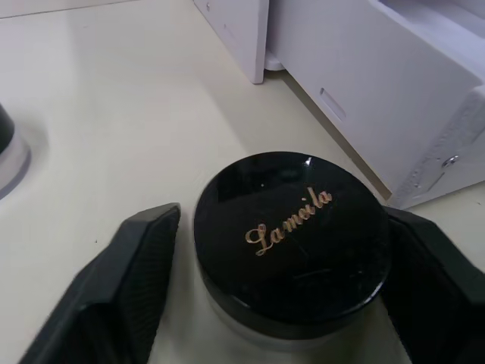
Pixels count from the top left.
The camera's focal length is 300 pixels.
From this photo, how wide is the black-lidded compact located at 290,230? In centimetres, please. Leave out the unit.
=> 4.5
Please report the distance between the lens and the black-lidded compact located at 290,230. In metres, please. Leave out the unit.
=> 0.073
